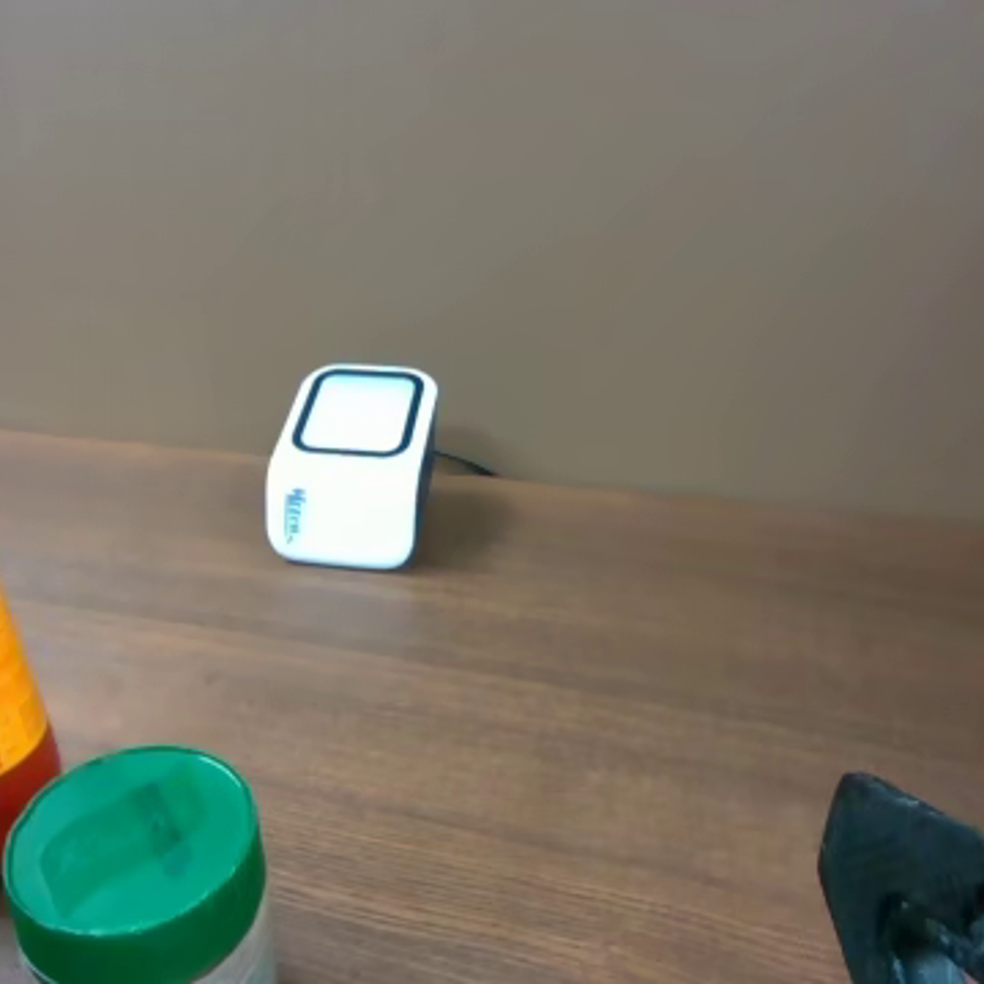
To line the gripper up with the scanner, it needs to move 27 mm left.
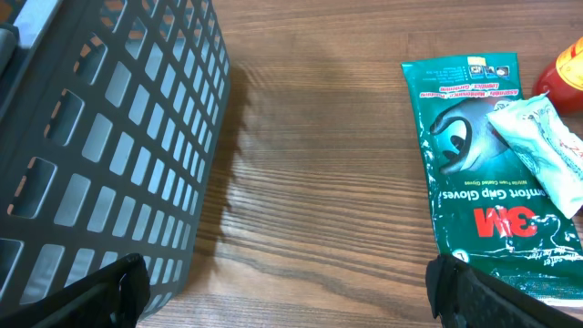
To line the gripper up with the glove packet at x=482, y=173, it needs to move 209 mm right.
